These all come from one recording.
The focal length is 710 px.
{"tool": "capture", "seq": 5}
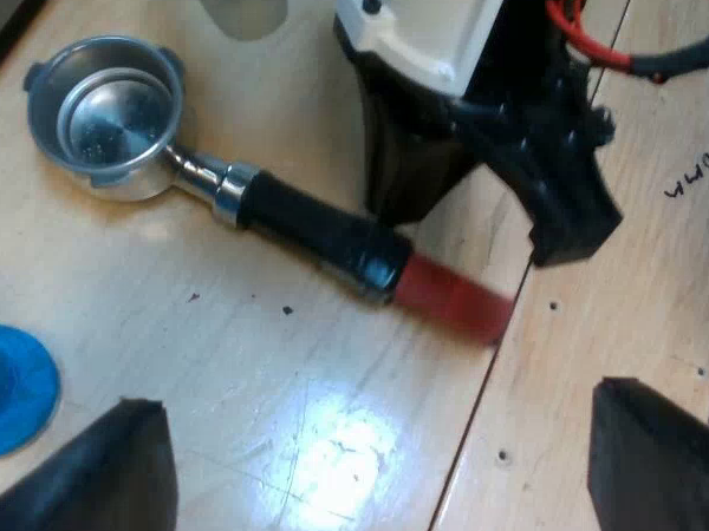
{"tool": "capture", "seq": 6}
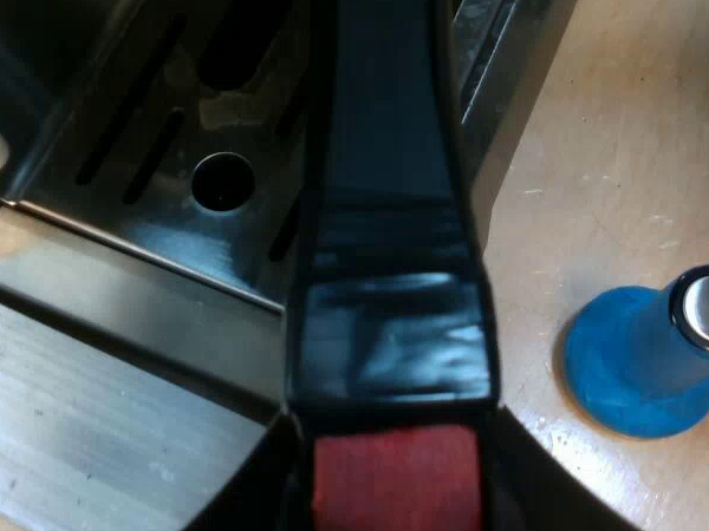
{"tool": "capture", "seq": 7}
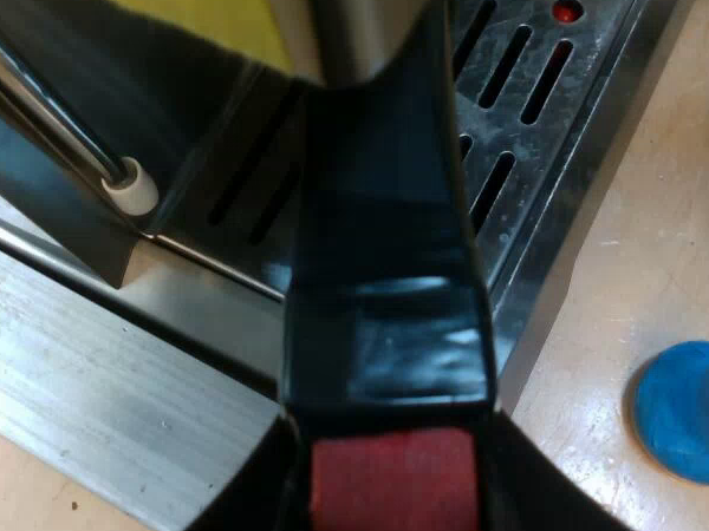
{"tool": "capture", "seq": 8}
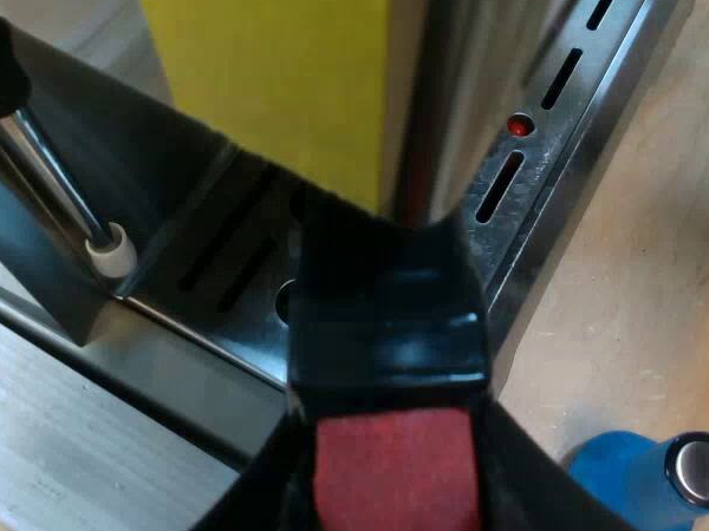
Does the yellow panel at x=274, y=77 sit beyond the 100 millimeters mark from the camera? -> No.
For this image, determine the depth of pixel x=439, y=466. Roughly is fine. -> It's about 84 millimeters away.
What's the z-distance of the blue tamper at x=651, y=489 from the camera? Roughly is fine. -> 234 millimeters, roughly.
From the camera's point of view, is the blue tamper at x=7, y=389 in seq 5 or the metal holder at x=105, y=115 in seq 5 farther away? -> It's the metal holder.
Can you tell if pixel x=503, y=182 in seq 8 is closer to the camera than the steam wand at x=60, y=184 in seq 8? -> No.
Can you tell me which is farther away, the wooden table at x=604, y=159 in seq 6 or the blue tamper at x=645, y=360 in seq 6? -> That's the wooden table.
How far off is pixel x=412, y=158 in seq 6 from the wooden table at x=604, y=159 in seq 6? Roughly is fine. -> Around 199 millimeters, point to point.
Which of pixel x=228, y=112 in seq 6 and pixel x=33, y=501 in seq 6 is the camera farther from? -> Pixel x=228, y=112 in seq 6, I'd say.
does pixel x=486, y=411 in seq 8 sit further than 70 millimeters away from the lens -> Yes.
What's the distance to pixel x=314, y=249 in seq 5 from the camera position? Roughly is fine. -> Its depth is about 290 millimeters.
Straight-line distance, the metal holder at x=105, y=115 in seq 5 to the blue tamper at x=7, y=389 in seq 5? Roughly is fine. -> Around 117 millimeters.
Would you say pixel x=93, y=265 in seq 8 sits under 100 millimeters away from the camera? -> No.
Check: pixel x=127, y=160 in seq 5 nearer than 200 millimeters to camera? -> No.
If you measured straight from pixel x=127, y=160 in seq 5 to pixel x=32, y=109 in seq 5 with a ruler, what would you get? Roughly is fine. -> 39 millimeters or so.
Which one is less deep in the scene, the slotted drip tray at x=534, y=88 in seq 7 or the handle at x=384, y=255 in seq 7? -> The handle, I think.
